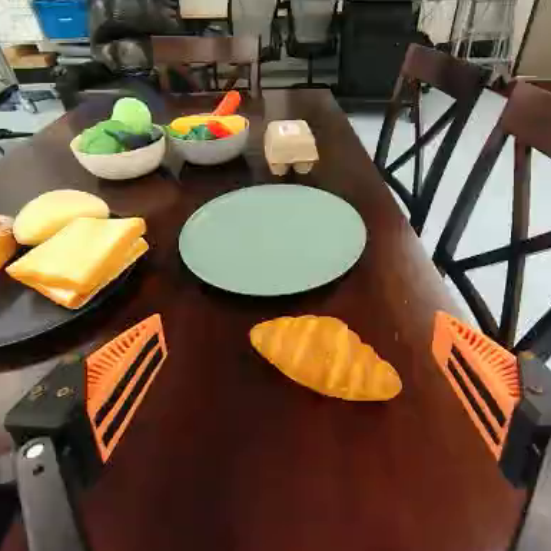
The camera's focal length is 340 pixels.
I need the 3D location of the croissant in the camera's coordinate frame (x right, y down, z forward). What is it in inches?
[0.9, 3.9, 11.3]
